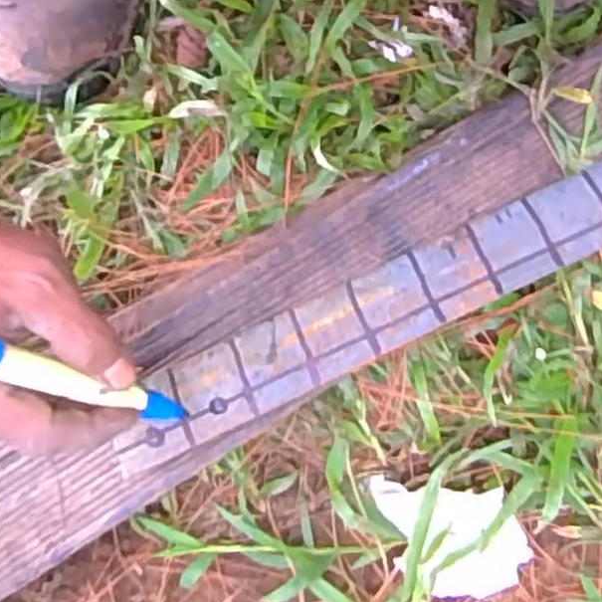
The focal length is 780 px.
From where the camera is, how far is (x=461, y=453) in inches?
19.18

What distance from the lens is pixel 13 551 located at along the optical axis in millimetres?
509

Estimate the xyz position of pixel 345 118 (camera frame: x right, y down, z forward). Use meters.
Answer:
(0.030, -0.122, 0.514)

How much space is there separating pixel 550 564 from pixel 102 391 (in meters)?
0.298

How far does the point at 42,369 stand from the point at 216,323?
12.8cm

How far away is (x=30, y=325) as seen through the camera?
0.380 meters

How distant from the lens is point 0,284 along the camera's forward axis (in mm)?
374

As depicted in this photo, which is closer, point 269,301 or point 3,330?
point 3,330

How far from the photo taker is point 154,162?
1.773 feet

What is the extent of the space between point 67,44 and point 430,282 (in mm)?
281

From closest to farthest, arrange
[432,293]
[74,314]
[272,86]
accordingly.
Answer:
[74,314] → [432,293] → [272,86]

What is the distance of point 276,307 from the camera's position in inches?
19.21

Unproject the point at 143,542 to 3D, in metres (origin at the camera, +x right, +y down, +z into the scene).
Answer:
(-0.095, 0.150, 0.540)

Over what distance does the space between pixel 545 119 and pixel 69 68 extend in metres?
0.312

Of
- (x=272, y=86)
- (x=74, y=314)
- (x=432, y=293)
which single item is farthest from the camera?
(x=272, y=86)

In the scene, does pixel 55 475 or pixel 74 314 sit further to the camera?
pixel 55 475

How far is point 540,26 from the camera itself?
1.596 feet

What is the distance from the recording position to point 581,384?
1.585 feet

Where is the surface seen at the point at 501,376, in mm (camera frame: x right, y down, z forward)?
(123, 46, 477)

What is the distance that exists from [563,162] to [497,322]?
109 millimetres

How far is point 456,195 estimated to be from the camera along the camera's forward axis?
47.8 centimetres

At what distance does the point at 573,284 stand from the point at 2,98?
40.1cm
